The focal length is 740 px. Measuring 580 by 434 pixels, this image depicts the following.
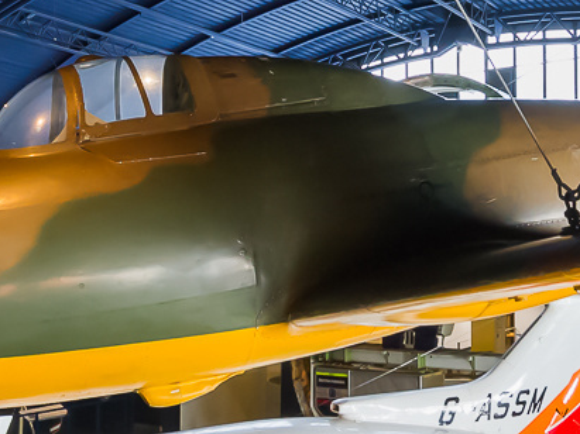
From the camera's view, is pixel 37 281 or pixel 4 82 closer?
pixel 37 281

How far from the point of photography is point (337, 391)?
17994mm

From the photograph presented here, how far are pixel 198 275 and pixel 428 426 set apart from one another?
6345 mm

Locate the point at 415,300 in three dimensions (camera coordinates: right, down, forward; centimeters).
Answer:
(45, 29, 258)

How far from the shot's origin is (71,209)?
8.62ft

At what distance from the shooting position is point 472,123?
3.48 m

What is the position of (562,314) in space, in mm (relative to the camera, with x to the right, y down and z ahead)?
(3279, 1175, 8648)

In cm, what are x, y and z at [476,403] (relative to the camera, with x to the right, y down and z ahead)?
(218, 217, 852)

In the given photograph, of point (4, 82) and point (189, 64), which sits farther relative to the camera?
point (4, 82)

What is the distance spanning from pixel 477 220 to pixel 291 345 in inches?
41.1

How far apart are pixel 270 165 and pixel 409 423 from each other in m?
6.10

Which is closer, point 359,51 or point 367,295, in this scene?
point 367,295

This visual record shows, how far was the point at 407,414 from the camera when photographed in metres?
8.32

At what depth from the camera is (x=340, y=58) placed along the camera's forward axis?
25116 mm

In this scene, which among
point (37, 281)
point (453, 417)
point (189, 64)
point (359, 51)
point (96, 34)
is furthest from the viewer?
point (359, 51)

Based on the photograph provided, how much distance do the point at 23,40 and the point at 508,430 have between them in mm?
16875

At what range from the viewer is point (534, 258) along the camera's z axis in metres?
2.69

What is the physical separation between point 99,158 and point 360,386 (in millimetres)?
14814

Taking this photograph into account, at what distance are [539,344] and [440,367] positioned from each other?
6.00 m

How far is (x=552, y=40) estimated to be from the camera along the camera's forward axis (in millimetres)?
22095

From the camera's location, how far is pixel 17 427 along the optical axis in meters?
20.3

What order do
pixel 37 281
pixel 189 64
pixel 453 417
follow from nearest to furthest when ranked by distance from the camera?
pixel 37 281
pixel 189 64
pixel 453 417

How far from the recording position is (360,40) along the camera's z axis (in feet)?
79.6
